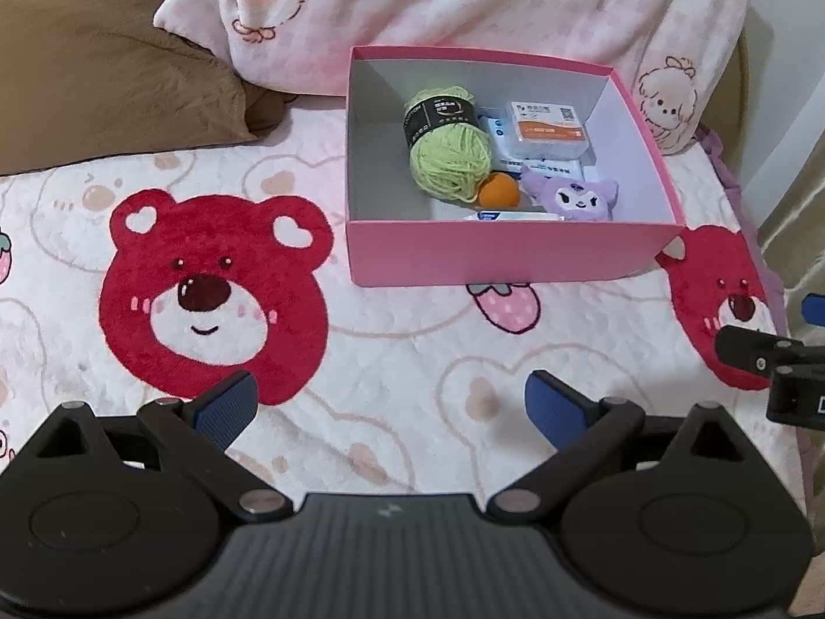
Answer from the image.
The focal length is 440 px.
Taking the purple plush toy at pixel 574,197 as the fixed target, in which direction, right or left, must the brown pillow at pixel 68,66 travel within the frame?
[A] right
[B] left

A

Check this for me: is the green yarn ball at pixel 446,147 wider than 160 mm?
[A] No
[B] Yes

A

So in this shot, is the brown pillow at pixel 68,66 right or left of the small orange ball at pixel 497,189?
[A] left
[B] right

A

